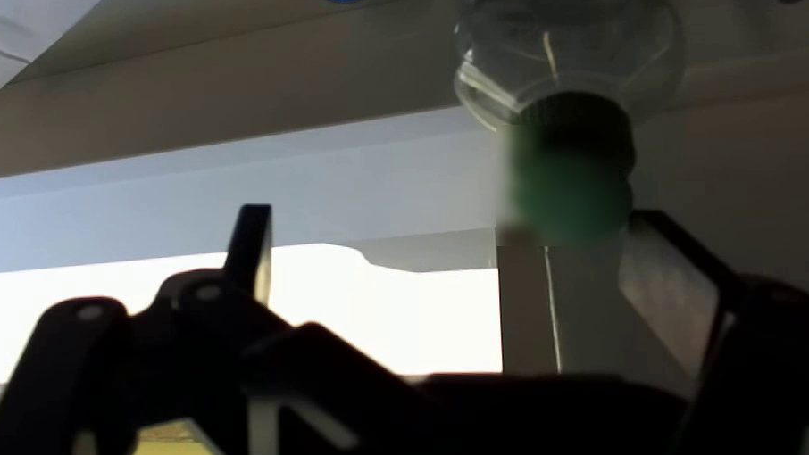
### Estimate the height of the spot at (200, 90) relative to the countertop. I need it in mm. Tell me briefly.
Relative to the countertop, the height of the spot at (200, 90) is 51 mm.

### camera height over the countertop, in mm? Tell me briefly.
The lens's height over the countertop is 338 mm.

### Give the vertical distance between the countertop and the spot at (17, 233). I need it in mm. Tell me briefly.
The spot at (17, 233) is 100 mm above the countertop.

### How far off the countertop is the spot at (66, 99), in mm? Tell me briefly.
Measured up from the countertop, the spot at (66, 99) is at 34 mm.

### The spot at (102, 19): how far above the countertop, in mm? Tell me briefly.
Measured up from the countertop, the spot at (102, 19) is at 0 mm.

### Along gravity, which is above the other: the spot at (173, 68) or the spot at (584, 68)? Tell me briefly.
The one that's higher is the spot at (584, 68).

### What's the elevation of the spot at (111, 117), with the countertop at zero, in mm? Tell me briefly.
Measured up from the countertop, the spot at (111, 117) is at 62 mm.

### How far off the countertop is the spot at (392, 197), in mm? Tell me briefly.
Relative to the countertop, the height of the spot at (392, 197) is 99 mm.

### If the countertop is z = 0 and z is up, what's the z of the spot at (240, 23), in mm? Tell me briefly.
The spot at (240, 23) is 0 mm above the countertop.

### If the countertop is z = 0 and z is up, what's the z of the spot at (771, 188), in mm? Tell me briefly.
Relative to the countertop, the height of the spot at (771, 188) is 146 mm.

